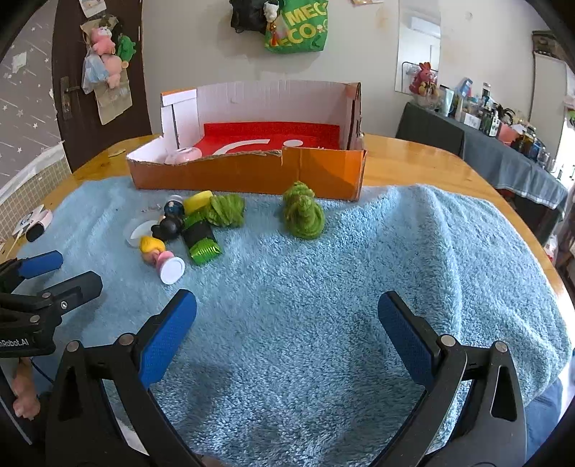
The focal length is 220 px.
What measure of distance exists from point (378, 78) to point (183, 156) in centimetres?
123.2

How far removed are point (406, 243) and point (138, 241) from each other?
22.2 centimetres

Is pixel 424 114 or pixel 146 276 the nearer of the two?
pixel 146 276

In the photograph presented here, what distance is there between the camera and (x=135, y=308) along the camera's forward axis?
11.6 cm

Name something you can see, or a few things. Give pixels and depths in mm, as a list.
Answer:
- green fuzzy toy (303,212): 151 mm
- wooden table (424,161): 326 mm

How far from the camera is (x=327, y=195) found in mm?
204

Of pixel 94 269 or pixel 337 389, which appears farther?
pixel 94 269

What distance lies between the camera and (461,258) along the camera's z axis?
0.143 meters

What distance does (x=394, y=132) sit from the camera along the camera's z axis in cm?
115.2

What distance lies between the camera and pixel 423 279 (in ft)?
0.423

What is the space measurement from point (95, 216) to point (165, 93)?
193 mm

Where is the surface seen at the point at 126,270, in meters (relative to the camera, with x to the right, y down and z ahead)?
(-0.122, 0.030, 0.138)

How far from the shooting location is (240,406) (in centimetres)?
7.8

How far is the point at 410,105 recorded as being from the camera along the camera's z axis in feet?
3.143

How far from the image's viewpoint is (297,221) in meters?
0.157

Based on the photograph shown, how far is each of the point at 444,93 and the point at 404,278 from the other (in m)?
1.248

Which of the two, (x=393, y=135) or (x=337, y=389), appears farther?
(x=393, y=135)

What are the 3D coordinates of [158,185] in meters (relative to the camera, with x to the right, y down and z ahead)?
(-0.145, -0.052, 0.223)
